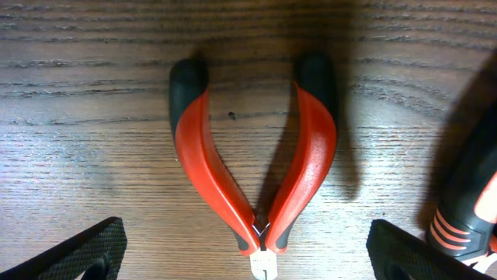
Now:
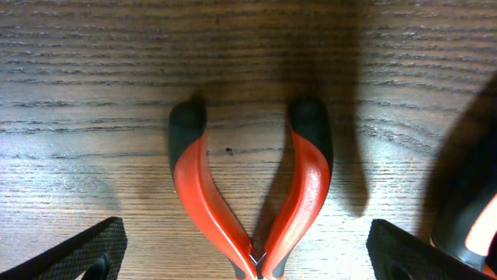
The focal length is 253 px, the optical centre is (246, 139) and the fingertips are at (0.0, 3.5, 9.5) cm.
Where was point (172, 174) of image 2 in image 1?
[174, 137]
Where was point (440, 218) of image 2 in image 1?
[448, 188]
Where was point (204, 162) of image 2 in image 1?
[206, 126]
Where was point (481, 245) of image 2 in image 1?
[490, 212]
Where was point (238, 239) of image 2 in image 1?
[242, 210]
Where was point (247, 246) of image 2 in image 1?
[250, 218]
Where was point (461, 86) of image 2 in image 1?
[477, 42]
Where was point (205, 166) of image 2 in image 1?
[207, 131]
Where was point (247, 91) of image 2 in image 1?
[251, 49]
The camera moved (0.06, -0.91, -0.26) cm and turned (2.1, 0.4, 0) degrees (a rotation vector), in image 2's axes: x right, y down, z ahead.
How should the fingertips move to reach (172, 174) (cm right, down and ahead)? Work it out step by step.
Match in image 1: (174, 137)
Lens distortion: small
Corrected for the turn = (174, 137) rotated by (-2.1, -0.4, 0) degrees = (172, 146)
Parallax in y = 146 - 174 = -28 px
Pixels from centre = 146 - 139 = 7 px
Depth = (focal length · move down - pixels from centre · move ahead) / parallax = (253 · (-0.91) - 7 · (-0.26)) / (-28) = (-230.23 - (-1.82)) / (-28) = -228.41 / (-28) = 8.2 cm
Right of the camera = (x - centre x) · depth / focal length = (172 - 246) · 8.2 / 253 = -2.4 cm
Down from the camera = (y - centre y) · depth / focal length = (174 - 139) · 8.2 / 253 = 1.1 cm
From the fingertips = (right, down, depth) - fingertips = (-2.4, 1.1, 8.2) - (0.0, 3.5, 9.5) = (-2.4, -2.4, -1.3) cm
Between the fingers? no
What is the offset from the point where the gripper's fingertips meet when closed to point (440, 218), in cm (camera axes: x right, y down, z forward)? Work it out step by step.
Match in image 1: (448, 188)
Lens distortion: small
Corrected for the turn = (448, 188) rotated by (-2.1, -0.4, 0) degrees = (447, 197)
Parallax in y = 197 - 218 = -21 px
Pixels from centre = 197 - 139 = 58 px
Depth = (focal length · move down - pixels from centre · move ahead) / parallax = (253 · (-0.91) - 58 · (-0.26)) / (-21) = (-230.23 - (-15.08)) / (-21) = -215.15 / (-21) = 10.2 cm
Right of the camera ≈ 8.0 cm
Down from the camera ≈ 3.3 cm
From the fingertips = (right, down, depth) - fingertips = (8.0, 3.3, 10.2) - (0.0, 3.5, 9.5) = (8.0, -0.2, 0.7) cm
Between the fingers? no
